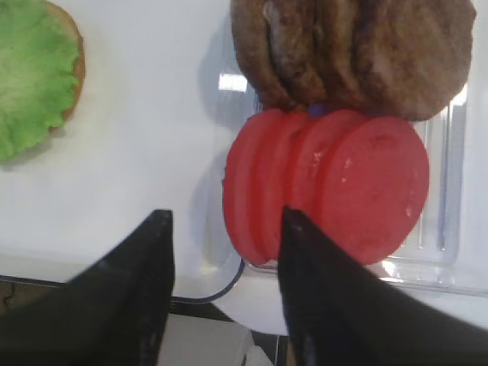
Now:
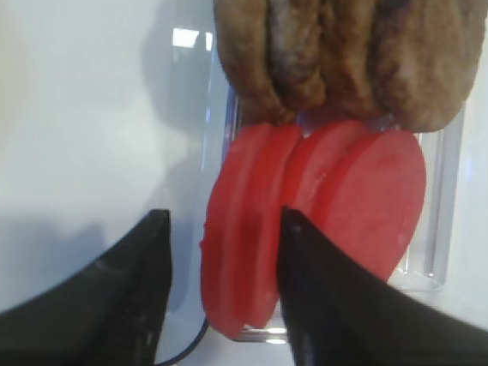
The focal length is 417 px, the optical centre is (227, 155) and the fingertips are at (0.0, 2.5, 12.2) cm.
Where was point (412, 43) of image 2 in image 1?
[383, 47]
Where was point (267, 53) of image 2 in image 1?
[270, 57]
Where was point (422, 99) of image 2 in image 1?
[400, 90]
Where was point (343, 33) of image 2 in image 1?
[329, 43]
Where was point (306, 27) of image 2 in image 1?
[293, 38]
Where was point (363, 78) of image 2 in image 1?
[349, 75]
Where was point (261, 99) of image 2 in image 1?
[270, 91]
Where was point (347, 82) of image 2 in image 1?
[338, 78]
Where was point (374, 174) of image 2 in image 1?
[370, 151]
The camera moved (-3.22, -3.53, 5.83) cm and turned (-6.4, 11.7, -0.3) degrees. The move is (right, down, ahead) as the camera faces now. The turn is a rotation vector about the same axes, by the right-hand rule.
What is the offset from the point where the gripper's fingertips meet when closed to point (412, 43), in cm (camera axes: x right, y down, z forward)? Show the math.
Match in image 1: (383, 47)
Lens distortion: small
Without the rotation = (383, 47) rotated by (6.4, -11.7, 0.3) degrees = (296, 3)
Parallax in x = 296 - 412 = -116 px
Pixels from centre = 296 - 227 = 69 px
Depth = (focal length · move right - pixels from centre · move ahead) / parallax = (417 · (-3.22) - 69 · 5.83) / (-116) = (-1342.74 - 402.27) / (-116) = -1745.01 / (-116) = 15.0 cm
Right of the camera = (x - centre x) · depth / focal length = (412 - 227) · 15.0 / 417 = 6.7 cm
Down from the camera = (y - centre y) · depth / focal length = (43 - 155) · 15.0 / 417 = -4.0 cm
Offset = (right, down, depth) - fingertips = (6.7, -4.0, 15.0) - (0.0, 2.5, 12.2) = (6.7, -6.5, 2.8) cm
Between the fingers? no
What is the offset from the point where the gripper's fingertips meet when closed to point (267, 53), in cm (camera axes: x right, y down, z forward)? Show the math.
Match in image 1: (270, 57)
Lens distortion: small
Without the rotation = (270, 57) rotated by (6.4, -11.7, 0.3) degrees = (185, 6)
Parallax in x = 185 - 267 = -82 px
Pixels from centre = 185 - 227 = -42 px
Depth = (focal length · move right - pixels from centre · move ahead) / parallax = (417 · (-3.22) - (-42) · 5.83) / (-82) = (-1342.74 - (-244.86)) / (-82) = -1097.88 / (-82) = 13.4 cm
Right of the camera = (x - centre x) · depth / focal length = (267 - 227) · 13.4 / 417 = 1.3 cm
Down from the camera = (y - centre y) · depth / focal length = (53 - 155) · 13.4 / 417 = -3.3 cm
Offset = (right, down, depth) - fingertips = (1.3, -3.3, 13.4) - (0.0, 2.5, 12.2) = (1.3, -5.8, 1.2) cm
Between the fingers? no
